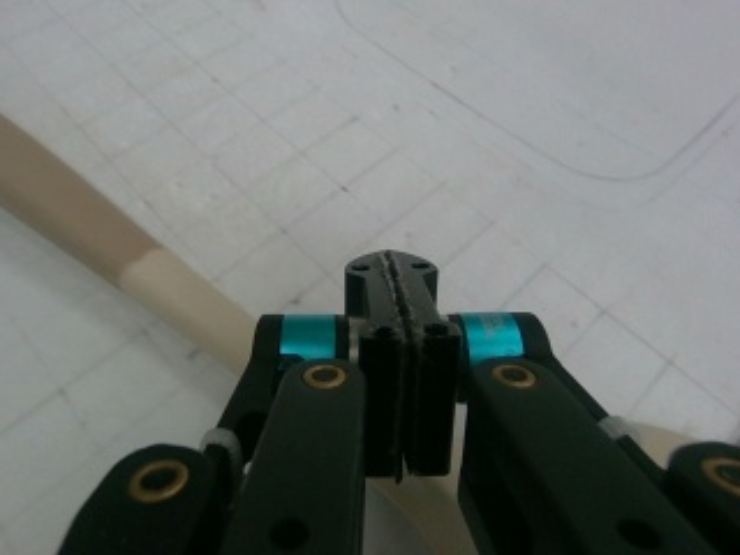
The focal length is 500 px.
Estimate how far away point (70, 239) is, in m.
0.137
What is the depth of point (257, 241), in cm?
14.5
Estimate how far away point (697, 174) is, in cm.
15.9
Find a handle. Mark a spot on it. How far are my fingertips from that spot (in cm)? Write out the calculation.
Where the fingertips would meet: pixel (375, 305), depth ≈ 11.2 cm
Handle: pixel (42, 197), depth ≈ 13.9 cm
Ahead = object depth − fingertip depth = 13.9 − 11.2 = 2.7 cm
Right of the fingertips ≈ -9.0 cm
Down from the fingertips ≈ -2.8 cm
Straight-line distance = √(ahead² + right² + down²) = √(2.7² + (-9.0)² + (-2.8)²) = 9.8 cm
